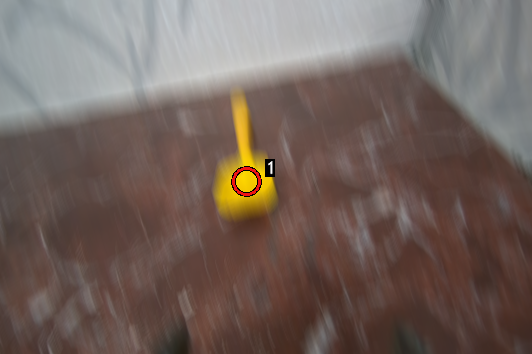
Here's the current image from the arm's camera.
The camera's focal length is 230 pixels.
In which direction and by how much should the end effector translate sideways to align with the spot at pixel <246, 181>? About 0.050 m to the left, I think.
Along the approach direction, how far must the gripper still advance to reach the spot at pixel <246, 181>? 0.213 m along the approach axis.
